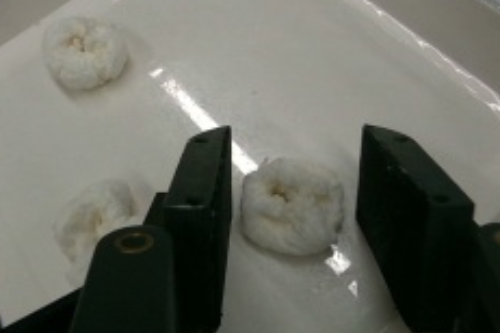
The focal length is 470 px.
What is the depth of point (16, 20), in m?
0.147
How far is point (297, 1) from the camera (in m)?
0.143
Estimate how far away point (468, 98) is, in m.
0.121
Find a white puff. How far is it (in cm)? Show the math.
Location: (291, 191)
Opposite edges: (243, 206), (343, 206)
Size in the image = 343 - 243 = 100 px
Physical size: about 2.2 cm
Distance from the camera = focal length * physical size / size in the image = 470 * 2.2 / 100 = 10.3 cm
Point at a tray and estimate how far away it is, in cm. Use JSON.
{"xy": [306, 35], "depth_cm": 13.7}
